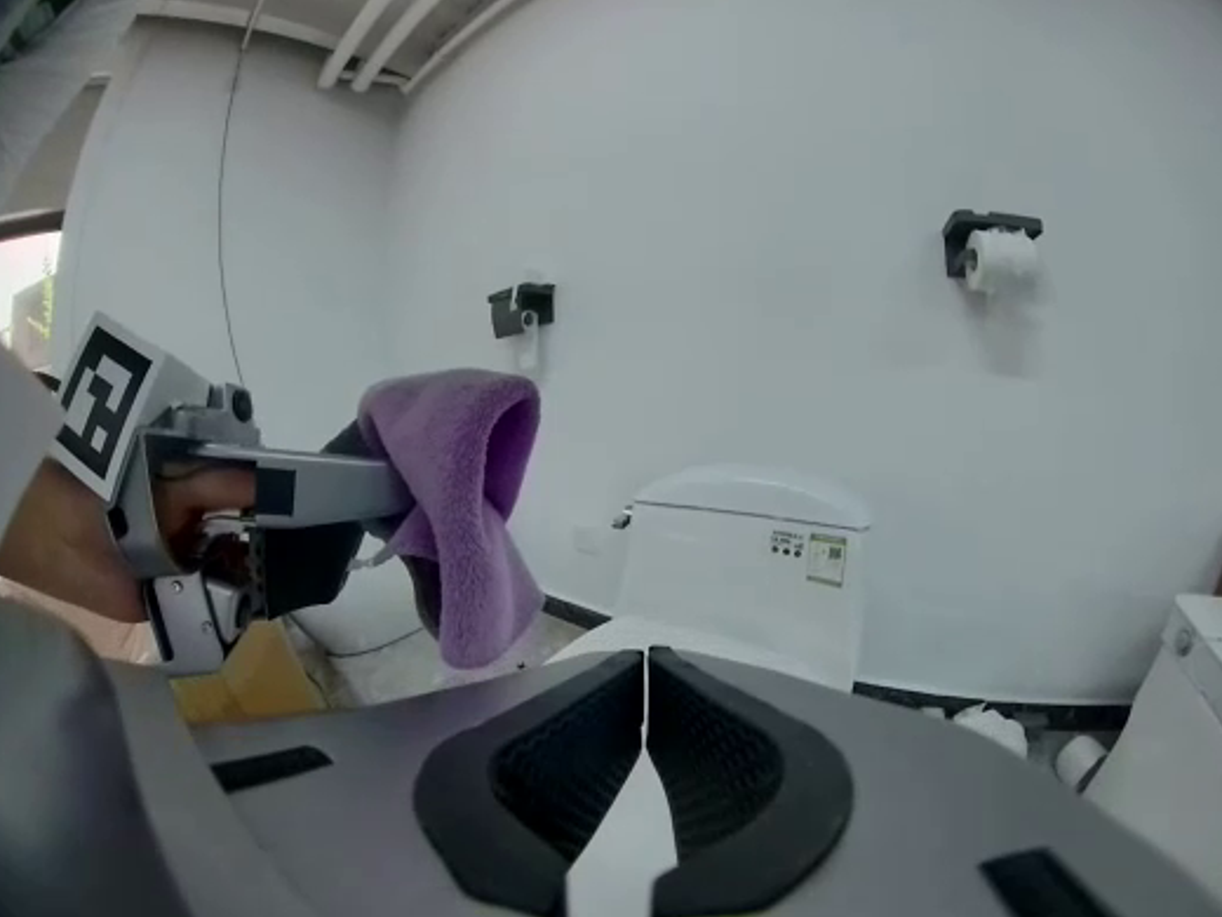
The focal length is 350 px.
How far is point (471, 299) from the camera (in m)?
1.093
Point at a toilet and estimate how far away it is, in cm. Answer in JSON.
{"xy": [746, 563], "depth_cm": 50.0}
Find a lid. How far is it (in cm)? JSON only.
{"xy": [788, 494], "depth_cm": 46.9}
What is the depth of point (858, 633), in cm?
41.8
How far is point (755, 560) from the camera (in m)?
0.494
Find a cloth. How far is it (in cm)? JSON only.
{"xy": [452, 433], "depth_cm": 9.9}
